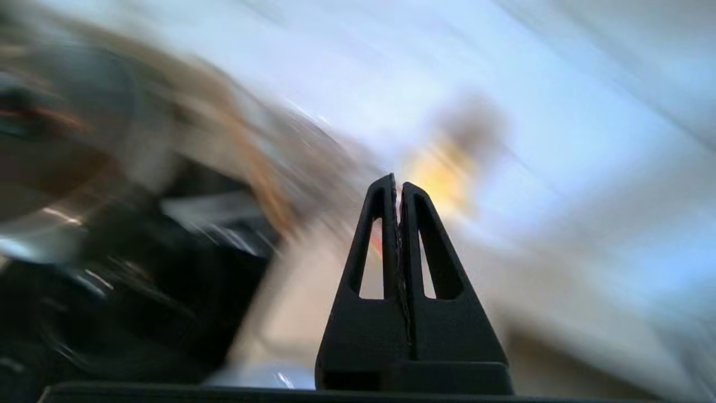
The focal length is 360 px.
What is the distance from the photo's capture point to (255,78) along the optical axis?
1.417 ft

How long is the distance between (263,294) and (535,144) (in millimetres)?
345

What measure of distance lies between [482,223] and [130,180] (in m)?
0.440

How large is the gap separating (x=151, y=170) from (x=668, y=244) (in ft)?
1.990

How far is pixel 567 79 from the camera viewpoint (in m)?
0.297

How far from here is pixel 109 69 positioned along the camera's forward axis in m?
0.404

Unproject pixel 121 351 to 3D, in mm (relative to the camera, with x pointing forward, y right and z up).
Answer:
(389, -258, -154)

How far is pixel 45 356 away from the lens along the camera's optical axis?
0.375m

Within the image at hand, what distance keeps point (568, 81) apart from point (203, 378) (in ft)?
1.490

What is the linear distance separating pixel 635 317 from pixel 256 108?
589mm

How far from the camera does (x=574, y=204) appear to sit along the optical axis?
423 millimetres

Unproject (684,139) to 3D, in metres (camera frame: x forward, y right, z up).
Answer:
(0.306, 0.272, 0.057)

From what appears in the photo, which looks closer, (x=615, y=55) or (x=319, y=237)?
(x=615, y=55)

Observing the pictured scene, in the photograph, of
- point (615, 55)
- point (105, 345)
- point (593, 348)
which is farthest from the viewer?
point (593, 348)

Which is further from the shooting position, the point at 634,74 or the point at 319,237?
the point at 319,237

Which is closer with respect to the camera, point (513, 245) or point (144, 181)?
point (144, 181)

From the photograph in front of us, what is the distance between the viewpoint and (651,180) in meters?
0.354

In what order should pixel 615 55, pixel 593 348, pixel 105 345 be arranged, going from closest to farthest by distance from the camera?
pixel 615 55, pixel 105 345, pixel 593 348

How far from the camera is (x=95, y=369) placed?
0.378 meters

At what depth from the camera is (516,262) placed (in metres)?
0.524

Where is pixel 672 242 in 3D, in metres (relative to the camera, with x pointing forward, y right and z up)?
(0.420, 0.359, -0.039)

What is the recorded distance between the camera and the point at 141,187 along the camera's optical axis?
41.1 centimetres

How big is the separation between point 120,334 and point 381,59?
1.322 ft
